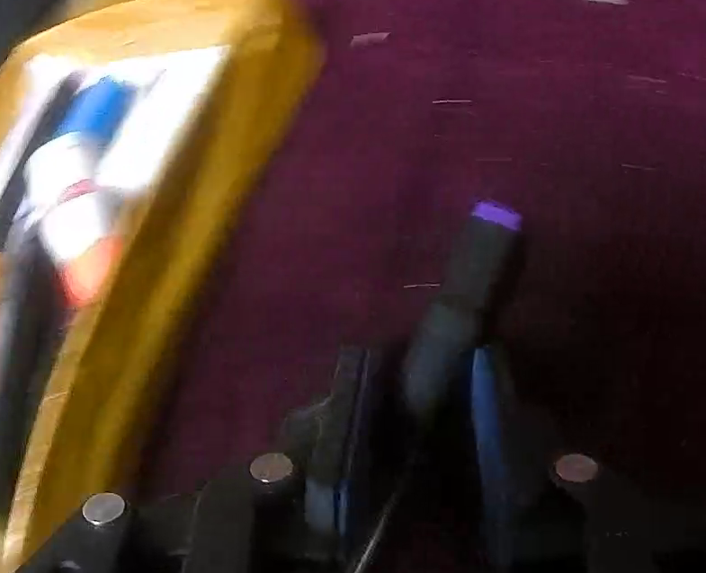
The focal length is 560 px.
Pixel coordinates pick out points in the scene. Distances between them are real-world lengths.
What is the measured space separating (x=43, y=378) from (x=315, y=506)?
13.7 cm

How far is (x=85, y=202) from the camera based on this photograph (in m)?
0.17

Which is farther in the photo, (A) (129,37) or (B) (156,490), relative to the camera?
(A) (129,37)

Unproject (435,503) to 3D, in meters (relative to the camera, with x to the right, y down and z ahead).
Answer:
(0.018, 0.052, 0.124)

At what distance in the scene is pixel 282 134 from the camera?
0.19 m

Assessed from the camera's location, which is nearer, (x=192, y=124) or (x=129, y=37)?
(x=192, y=124)

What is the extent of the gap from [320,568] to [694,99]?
14.6 centimetres

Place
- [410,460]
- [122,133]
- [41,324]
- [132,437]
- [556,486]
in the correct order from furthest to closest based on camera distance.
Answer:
[122,133] → [41,324] → [132,437] → [410,460] → [556,486]

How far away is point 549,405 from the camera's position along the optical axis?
4.74 inches

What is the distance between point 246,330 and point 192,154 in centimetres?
5.7

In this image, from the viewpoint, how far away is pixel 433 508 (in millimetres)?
124

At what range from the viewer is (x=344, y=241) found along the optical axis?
0.548 ft

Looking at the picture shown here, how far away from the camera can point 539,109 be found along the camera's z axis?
150mm

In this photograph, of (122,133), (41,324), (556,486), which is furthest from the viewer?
(122,133)

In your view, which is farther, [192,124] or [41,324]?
[41,324]

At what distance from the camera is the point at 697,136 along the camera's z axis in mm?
122

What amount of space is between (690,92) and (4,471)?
0.25 metres

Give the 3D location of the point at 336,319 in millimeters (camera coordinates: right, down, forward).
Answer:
(-5, 9, 157)

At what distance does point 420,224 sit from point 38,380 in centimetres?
14.2

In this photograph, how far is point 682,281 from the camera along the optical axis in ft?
0.37

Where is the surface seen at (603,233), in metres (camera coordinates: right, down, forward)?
(0.062, -0.013, 0.128)

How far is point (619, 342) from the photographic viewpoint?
11.7 centimetres
